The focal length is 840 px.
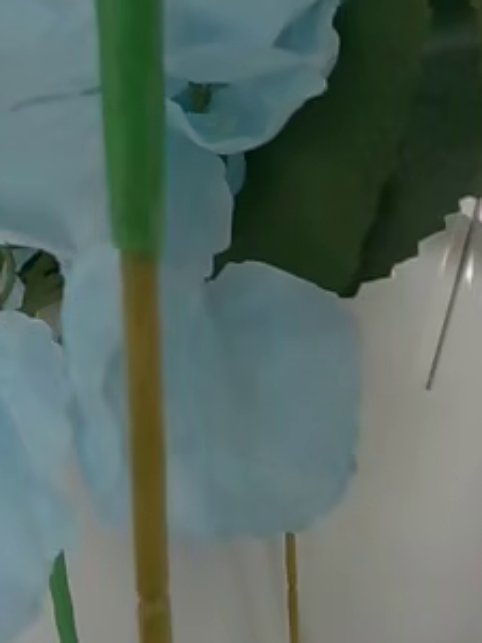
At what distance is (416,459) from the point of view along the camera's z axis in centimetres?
24.7

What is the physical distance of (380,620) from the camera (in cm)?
23.5

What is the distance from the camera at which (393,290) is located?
10.19 inches

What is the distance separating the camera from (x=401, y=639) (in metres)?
0.23

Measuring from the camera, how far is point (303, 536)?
0.24 meters

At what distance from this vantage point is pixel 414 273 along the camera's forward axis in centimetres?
26.1
